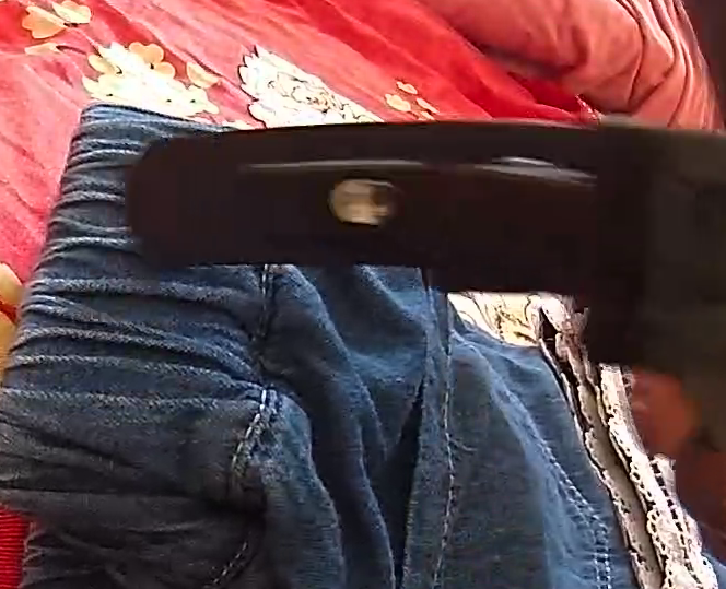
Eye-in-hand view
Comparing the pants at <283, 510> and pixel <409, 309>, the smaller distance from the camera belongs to the pants at <283, 510>.
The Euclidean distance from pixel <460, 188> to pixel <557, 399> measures 175 millimetres.
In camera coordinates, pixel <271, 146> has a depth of 84 millimetres.
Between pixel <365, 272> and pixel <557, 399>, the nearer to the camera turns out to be pixel <365, 272>.
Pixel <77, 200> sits 100 millimetres from the camera.
